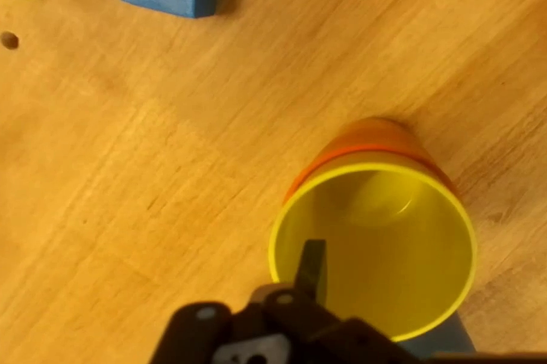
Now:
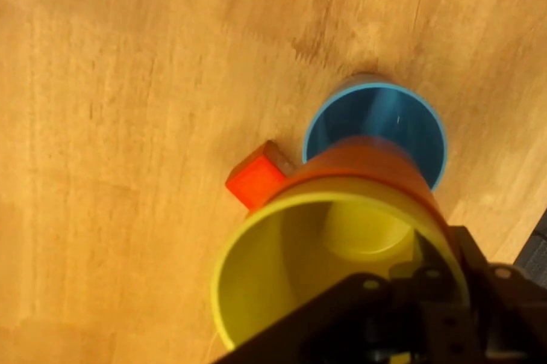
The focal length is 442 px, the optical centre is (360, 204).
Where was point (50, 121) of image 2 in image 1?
[105, 195]
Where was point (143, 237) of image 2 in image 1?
[138, 323]
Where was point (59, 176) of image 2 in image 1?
[84, 241]
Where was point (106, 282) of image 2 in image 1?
[76, 345]
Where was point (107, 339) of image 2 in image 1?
out of view
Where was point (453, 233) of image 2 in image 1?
on the gripper
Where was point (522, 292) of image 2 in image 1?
on the gripper
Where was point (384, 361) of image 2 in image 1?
on the gripper
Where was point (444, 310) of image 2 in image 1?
on the gripper
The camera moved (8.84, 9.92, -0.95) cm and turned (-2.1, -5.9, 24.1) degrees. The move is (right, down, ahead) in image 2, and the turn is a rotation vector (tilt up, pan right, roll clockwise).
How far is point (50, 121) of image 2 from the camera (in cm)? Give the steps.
Same point in image 1: (105, 195)
Lens distortion: small
Corrected for the turn = (105, 195) rotated by (2.1, 5.9, -24.1) degrees = (176, 270)
Shift in y = 270 - 121 = 149 px
Pixels from centre = 270 - 204 = 66 px
Depth = (focal length * move down - pixels from centre * move ahead) / shift = (442 * 9.92 - 66 * (-0.95)) / 149 = (4384.64 - (-62.7)) / 149 = 4447.34 / 149 = 29.8 cm
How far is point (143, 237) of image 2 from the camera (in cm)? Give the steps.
Same point in image 1: (138, 323)
Lens distortion: small
Corrected for the turn = (138, 323) rotated by (2.1, 5.9, -24.1) degrees = (253, 369)
Shift in y = 369 - 237 = 132 px
Pixels from centre = 369 - 204 = 165 px
Depth = (focal length * move down - pixels from centre * move ahead) / shift = (442 * 9.92 - 165 * (-0.95)) / 132 = (4384.64 - (-156.75)) / 132 = 4541.39 / 132 = 34.4 cm
